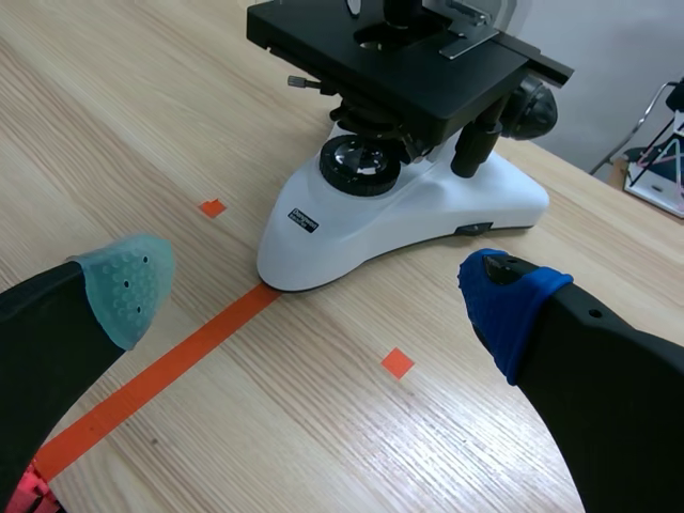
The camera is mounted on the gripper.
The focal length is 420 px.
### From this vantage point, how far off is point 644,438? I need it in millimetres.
Approx. 66 millimetres

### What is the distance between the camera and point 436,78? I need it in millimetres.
Approx. 224 millimetres

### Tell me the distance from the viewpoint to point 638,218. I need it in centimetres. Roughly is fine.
Approx. 50 centimetres

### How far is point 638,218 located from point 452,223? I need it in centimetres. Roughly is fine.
Approx. 28 centimetres

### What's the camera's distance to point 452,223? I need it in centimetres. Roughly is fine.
Approx. 39 centimetres

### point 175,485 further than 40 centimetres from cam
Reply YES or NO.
NO

